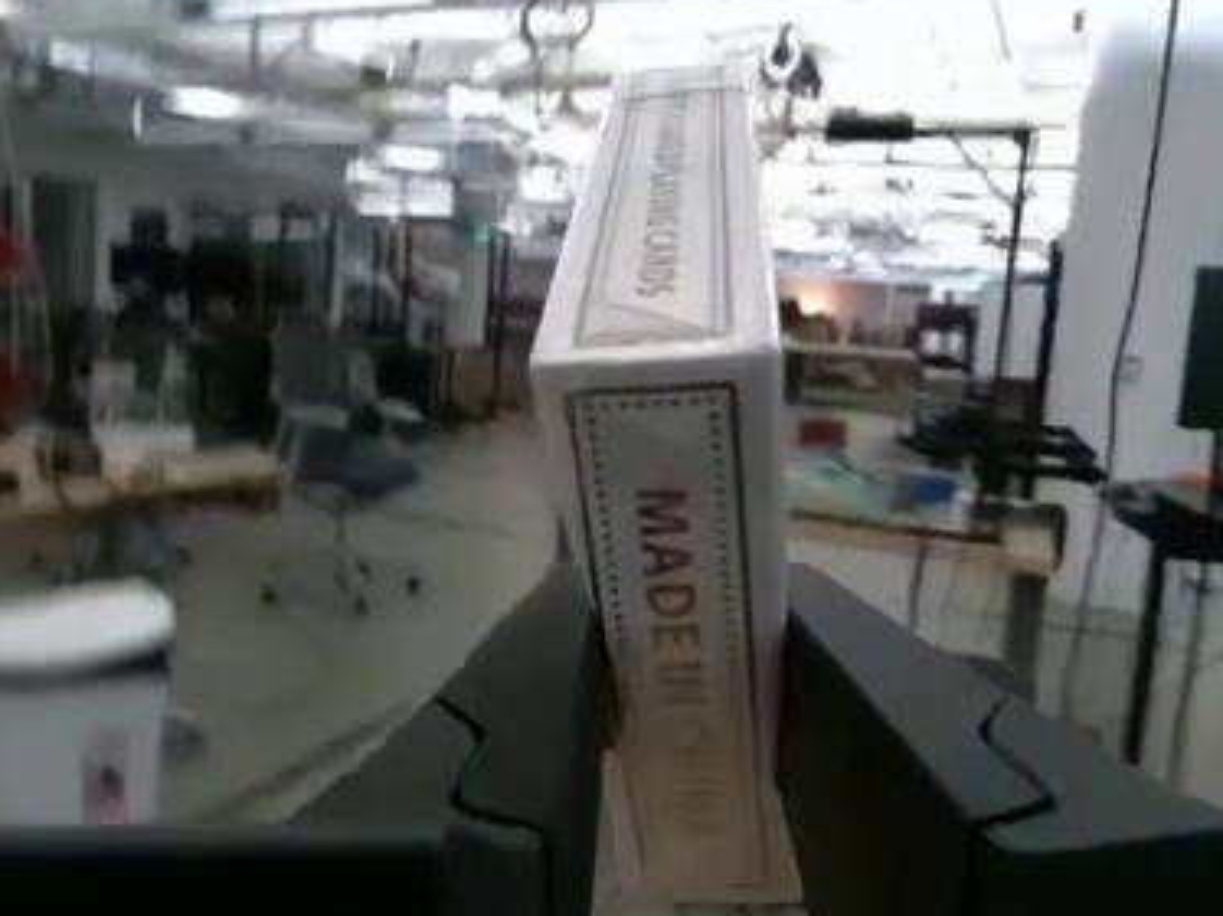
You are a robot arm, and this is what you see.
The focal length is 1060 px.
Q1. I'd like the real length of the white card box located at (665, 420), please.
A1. ~9.6 cm

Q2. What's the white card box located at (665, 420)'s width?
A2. ~1.7 cm

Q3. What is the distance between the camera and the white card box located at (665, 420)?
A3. ~7.7 cm

